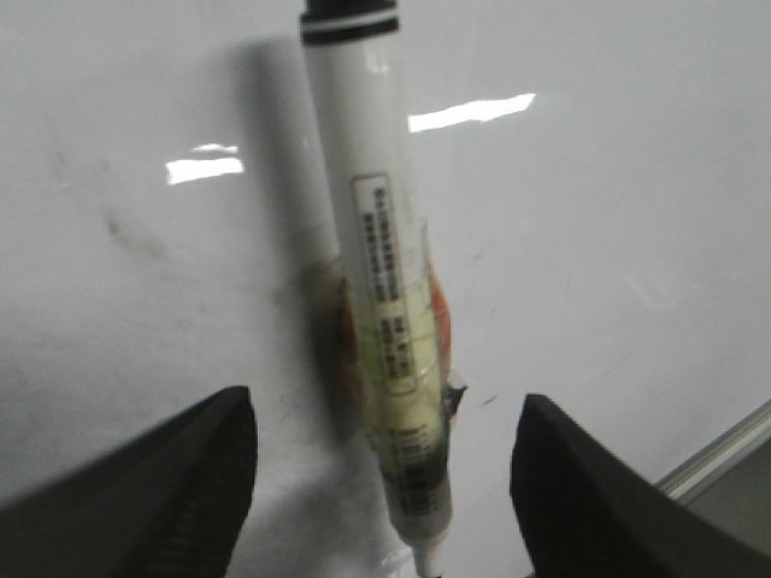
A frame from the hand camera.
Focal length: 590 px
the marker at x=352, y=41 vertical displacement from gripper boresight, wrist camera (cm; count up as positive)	7
